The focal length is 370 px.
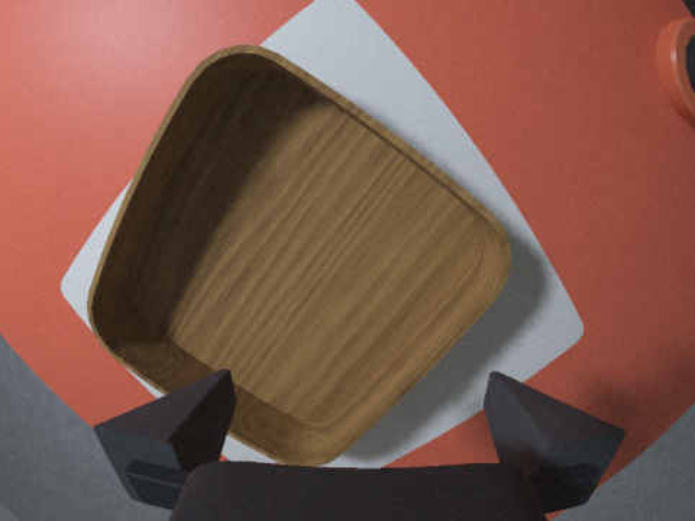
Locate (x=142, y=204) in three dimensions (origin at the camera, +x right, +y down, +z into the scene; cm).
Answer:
(-12.7, -3.4, 20.6)

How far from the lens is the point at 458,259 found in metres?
0.241

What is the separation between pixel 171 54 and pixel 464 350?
0.299 m

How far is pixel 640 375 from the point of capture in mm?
273

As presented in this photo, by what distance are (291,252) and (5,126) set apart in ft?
0.972

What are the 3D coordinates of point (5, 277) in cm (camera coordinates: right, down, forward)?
(-34.7, 1.7, 26.6)

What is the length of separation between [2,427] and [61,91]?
2692 millimetres

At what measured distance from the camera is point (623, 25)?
18.3cm

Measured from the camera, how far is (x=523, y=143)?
8.57 inches

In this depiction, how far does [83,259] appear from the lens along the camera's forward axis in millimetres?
255

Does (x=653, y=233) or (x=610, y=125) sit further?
(x=653, y=233)

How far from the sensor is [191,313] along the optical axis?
0.261 m

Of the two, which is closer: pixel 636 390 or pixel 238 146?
pixel 238 146

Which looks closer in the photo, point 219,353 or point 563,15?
point 563,15

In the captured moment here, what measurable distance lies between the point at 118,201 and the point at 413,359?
23.8 centimetres

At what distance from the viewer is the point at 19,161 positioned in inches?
9.06

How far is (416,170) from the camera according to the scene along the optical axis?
8.81 inches
